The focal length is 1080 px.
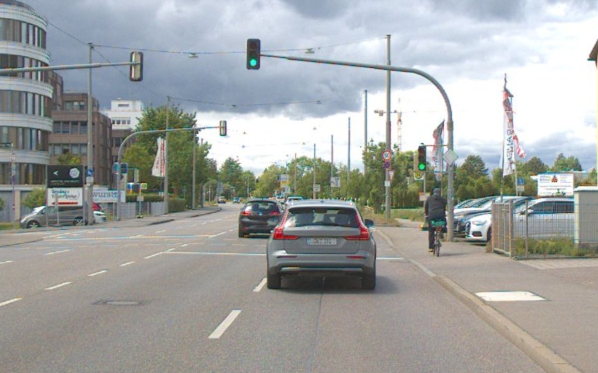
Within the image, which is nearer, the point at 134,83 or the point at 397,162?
the point at 134,83

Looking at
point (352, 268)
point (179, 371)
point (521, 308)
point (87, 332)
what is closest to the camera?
point (179, 371)

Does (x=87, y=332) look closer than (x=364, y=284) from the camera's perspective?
Yes

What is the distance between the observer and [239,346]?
1163 cm

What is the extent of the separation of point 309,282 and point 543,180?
50.8 metres

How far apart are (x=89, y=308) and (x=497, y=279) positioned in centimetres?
789

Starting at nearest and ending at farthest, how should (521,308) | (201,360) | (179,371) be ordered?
1. (179,371)
2. (201,360)
3. (521,308)

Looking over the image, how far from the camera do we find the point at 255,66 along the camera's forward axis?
36.3 meters

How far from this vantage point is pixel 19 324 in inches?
531

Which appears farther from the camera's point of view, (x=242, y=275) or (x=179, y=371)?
(x=242, y=275)

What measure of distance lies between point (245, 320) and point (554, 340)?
14.9 feet

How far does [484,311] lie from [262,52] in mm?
23269

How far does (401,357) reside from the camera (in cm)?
1080

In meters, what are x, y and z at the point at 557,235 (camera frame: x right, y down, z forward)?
(8.03, 1.44, 33.13)

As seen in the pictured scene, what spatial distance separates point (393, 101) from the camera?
63.1m

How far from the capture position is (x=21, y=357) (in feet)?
34.7

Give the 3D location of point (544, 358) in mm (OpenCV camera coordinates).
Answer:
(2343, 1569, 10155)

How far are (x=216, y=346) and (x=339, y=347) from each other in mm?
1320

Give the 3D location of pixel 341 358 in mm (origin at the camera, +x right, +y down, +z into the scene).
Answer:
(420, 1640, 10777)

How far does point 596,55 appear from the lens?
49.5 metres

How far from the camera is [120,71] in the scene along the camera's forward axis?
122 feet

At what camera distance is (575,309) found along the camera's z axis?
45.6ft

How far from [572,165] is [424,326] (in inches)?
1689
